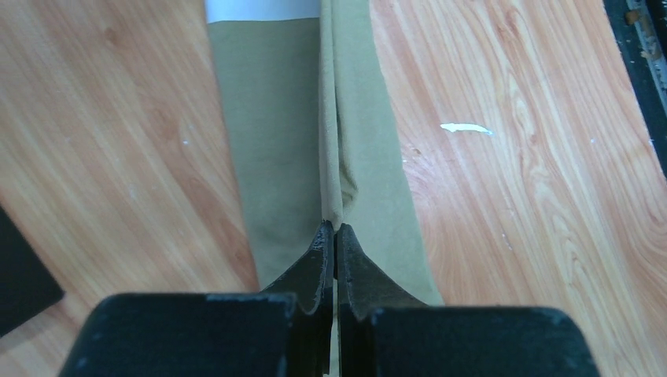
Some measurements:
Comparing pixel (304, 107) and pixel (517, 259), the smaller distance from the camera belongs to pixel (304, 107).
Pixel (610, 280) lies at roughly 23.2 cm from the camera.
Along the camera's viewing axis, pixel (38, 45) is 17.0 cm out.
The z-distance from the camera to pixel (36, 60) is 17.1 cm.
